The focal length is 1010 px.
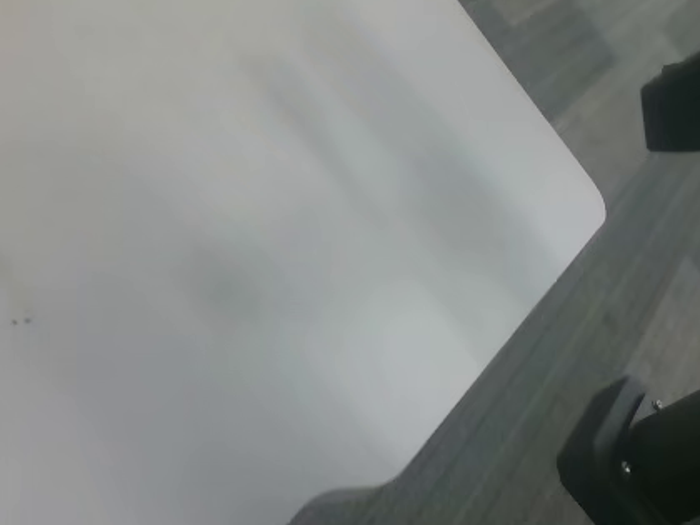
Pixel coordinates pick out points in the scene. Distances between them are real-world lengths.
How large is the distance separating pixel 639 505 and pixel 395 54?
11.00 inches

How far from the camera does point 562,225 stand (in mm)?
606

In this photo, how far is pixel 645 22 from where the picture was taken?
8.040ft

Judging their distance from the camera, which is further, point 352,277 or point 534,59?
point 534,59

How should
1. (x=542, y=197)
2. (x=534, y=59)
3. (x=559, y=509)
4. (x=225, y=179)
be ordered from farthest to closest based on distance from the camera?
(x=534, y=59)
(x=559, y=509)
(x=542, y=197)
(x=225, y=179)

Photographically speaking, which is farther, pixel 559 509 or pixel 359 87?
pixel 559 509

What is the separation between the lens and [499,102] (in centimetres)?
62.4

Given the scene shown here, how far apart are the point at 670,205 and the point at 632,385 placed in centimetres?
165.1

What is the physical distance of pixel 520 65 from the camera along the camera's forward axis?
6.538ft

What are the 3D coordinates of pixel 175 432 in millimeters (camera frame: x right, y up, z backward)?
(-65, -63, -378)

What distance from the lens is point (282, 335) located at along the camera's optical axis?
1.415ft

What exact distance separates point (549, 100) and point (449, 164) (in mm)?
1499

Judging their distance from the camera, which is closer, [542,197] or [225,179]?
[225,179]

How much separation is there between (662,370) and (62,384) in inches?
62.45

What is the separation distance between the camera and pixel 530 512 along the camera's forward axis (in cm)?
140.6

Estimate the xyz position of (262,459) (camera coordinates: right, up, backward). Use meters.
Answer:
(-0.034, -0.077, -0.396)

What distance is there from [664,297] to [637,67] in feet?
2.14

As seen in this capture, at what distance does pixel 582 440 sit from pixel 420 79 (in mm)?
223

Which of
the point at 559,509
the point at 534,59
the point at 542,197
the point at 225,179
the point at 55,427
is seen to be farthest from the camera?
the point at 534,59

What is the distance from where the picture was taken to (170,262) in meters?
0.41

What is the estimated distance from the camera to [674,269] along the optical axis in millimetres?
1987

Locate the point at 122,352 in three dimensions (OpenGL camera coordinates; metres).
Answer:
(-0.084, -0.034, -0.380)

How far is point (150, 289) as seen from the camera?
1.316 ft
